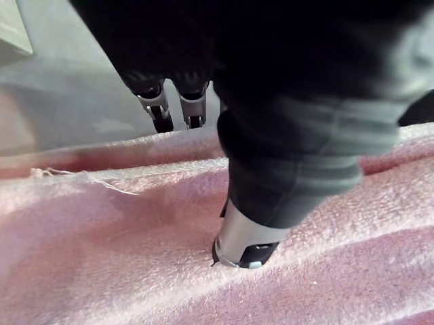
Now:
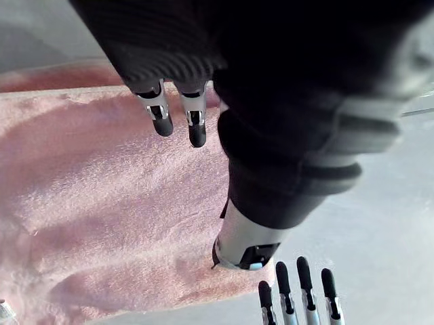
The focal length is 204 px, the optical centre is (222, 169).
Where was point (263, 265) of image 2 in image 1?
on the gripper
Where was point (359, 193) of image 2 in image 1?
out of view
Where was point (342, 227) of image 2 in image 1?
out of view
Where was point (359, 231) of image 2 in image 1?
out of view
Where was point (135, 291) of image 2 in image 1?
out of view
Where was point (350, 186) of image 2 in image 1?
on the gripper
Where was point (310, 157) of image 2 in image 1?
on the gripper
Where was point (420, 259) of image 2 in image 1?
out of view
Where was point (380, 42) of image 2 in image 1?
on the gripper
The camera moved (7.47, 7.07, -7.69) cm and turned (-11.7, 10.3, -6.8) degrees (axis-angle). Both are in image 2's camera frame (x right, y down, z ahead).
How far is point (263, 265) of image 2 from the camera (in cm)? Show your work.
Same point in image 1: it moves with the camera, so can't triangulate
Depth ≈ 9.4 cm
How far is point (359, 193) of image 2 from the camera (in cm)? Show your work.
Same point in image 1: out of view, so can't triangulate
Depth ≈ 35.4 cm
